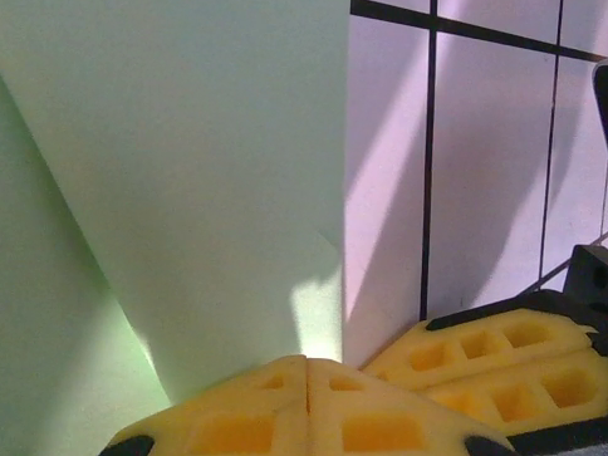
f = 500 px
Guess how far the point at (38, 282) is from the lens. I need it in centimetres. 6.9 centimetres.
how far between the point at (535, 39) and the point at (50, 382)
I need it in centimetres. 19.0 centimetres.
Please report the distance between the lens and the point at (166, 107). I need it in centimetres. 7.8 centimetres.
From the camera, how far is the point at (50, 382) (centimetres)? 7.3 centimetres.
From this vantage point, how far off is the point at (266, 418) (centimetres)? 7.2 centimetres.
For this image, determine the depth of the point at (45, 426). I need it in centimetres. 7.3 centimetres.
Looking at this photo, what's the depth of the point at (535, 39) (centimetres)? 18.3 centimetres.
